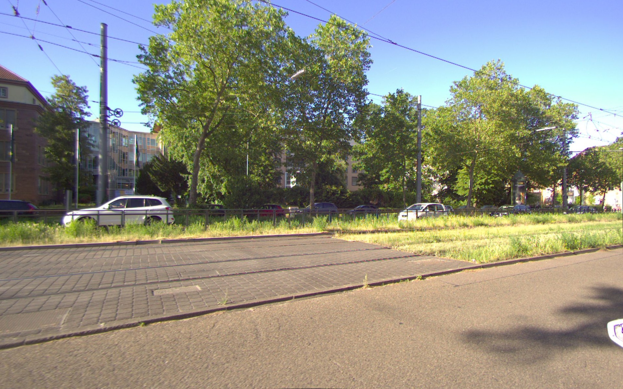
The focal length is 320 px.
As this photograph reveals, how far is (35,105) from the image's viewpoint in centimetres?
4503

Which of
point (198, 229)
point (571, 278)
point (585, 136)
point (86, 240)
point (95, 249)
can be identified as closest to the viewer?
point (571, 278)

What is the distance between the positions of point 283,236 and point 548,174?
145ft

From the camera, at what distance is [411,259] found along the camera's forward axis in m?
7.34

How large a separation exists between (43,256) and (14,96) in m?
53.5

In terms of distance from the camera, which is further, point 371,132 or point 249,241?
point 371,132

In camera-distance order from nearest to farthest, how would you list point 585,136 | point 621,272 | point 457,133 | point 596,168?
point 621,272 → point 585,136 → point 457,133 → point 596,168

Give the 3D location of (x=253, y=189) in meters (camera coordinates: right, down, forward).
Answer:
(-4.19, -0.52, 22.25)

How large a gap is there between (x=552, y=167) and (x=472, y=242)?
42.2m

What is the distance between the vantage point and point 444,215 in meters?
18.4

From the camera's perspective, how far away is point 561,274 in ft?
20.9

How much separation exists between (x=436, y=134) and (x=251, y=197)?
83.0 ft

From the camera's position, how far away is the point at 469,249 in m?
8.15

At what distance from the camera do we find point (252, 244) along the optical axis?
935 cm

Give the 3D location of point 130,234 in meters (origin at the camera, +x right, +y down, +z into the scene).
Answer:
(-5.78, 1.13, 10.05)

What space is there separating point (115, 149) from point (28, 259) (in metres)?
70.8

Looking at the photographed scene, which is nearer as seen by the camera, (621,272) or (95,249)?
(621,272)

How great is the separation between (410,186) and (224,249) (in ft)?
178

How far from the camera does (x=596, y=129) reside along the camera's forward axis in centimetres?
2046

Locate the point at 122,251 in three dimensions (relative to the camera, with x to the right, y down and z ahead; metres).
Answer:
(-4.78, 1.31, 8.00)

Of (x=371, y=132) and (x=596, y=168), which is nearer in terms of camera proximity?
(x=371, y=132)

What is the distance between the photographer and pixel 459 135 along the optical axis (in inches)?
1524

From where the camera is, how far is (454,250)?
26.6ft
